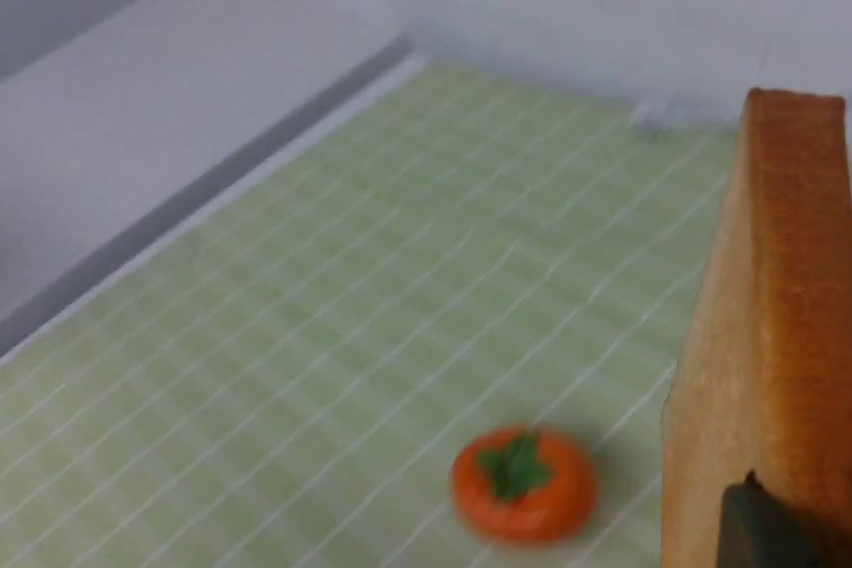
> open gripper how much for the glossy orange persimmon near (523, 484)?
Roughly 9.3cm.
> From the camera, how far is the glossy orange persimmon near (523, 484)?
Roughly 51.0cm.
